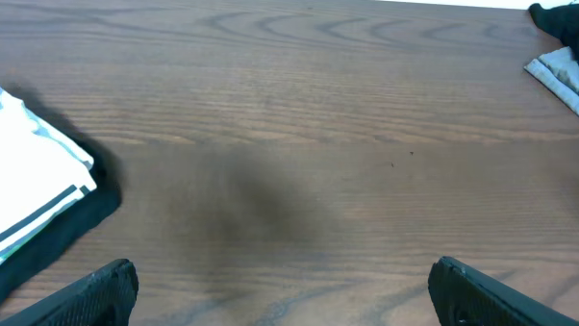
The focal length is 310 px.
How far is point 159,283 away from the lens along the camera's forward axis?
12.08 inches

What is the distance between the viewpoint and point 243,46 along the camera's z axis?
50.3cm

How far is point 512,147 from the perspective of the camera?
1.495 ft

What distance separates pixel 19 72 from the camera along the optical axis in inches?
16.67

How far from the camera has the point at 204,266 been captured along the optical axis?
1.050 ft

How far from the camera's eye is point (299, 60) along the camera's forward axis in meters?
0.501

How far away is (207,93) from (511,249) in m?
0.436

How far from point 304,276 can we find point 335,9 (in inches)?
19.20

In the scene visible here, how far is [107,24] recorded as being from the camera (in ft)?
1.625

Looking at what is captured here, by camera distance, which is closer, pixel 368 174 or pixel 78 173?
pixel 78 173

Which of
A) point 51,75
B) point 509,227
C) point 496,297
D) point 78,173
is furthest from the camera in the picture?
point 51,75

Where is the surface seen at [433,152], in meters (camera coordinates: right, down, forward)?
(0.199, -0.015, 0.434)

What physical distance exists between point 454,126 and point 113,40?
53.4 cm

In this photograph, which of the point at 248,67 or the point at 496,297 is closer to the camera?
the point at 496,297

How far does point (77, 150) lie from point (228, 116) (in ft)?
0.618

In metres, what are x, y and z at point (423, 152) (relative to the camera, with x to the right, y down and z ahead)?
(0.185, -0.015, 0.432)

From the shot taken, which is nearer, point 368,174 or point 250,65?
point 368,174

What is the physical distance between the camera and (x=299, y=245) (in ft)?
1.126

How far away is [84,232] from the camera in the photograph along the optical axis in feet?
1.050

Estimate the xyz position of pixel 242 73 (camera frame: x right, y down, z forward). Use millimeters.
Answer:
(-71, -135, 471)

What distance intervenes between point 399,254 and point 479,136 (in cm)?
23.7

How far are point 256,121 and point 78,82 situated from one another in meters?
0.255

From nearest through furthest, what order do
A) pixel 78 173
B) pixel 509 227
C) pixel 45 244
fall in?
pixel 78 173 → pixel 45 244 → pixel 509 227
